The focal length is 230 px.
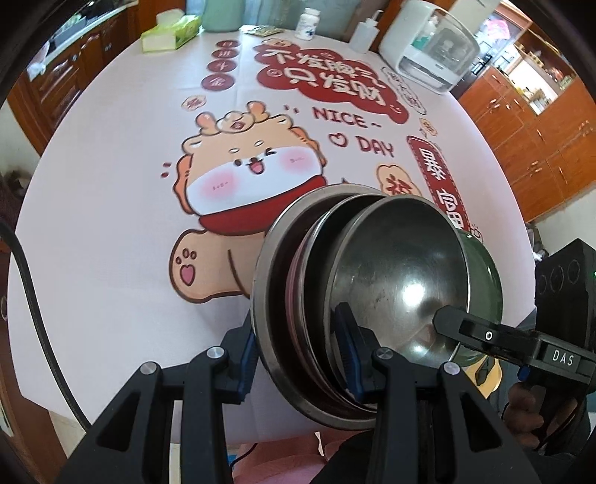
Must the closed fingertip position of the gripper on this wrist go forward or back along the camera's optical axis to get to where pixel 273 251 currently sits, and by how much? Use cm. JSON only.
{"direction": "back", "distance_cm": 2.7}

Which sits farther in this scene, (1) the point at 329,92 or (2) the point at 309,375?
(1) the point at 329,92

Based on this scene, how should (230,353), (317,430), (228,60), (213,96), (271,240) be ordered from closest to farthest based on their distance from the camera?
(230,353), (271,240), (317,430), (213,96), (228,60)

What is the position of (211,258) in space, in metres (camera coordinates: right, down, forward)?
(-0.077, 0.005, 0.199)

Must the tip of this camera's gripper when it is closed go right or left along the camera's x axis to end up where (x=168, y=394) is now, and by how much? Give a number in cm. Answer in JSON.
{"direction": "left", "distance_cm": 4.6}

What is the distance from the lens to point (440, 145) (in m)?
0.382

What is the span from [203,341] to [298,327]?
12.3 cm

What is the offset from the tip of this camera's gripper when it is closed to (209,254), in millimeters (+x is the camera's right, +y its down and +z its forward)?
(-79, -33, 69)

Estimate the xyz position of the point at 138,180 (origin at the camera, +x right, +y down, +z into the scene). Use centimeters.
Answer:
(-17.6, -8.1, 20.0)

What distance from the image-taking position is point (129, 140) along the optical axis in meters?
0.211

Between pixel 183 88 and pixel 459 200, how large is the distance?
51.1 centimetres

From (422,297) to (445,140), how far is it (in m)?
0.480

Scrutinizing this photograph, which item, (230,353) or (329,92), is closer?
(230,353)

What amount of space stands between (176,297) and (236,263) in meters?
0.063

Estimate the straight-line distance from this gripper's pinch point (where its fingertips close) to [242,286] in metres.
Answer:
0.083

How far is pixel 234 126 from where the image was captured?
0.253 m

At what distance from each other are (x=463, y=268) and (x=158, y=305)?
238 millimetres

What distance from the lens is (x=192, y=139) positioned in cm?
23.2

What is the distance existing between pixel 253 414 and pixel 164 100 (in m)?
0.411

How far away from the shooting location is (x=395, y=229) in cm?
12.2

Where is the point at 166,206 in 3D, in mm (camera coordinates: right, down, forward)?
(-131, -47, 201)

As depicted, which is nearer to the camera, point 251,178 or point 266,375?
point 266,375

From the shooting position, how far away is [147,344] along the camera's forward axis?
0.159 meters

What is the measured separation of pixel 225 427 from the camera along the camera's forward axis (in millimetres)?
154

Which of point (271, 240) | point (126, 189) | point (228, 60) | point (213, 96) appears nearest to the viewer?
point (271, 240)

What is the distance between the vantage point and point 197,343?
0.173 metres

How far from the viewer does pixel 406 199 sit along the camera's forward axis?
109 mm
